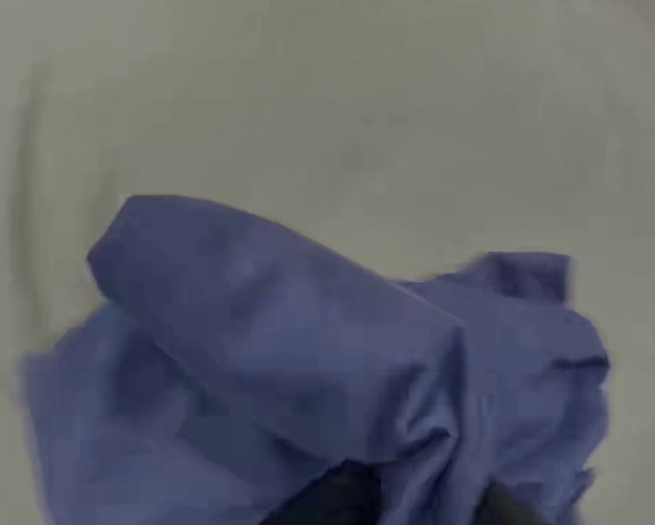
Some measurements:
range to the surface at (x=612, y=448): 15.7 cm
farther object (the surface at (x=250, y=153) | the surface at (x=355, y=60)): the surface at (x=355, y=60)
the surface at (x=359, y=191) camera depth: 22.1 cm
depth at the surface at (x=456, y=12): 30.5 cm
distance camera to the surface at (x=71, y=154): 24.0 cm
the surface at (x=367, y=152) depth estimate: 23.3 cm
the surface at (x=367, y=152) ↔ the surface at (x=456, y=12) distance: 19.9 cm
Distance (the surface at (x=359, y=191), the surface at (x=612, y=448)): 20.3 cm
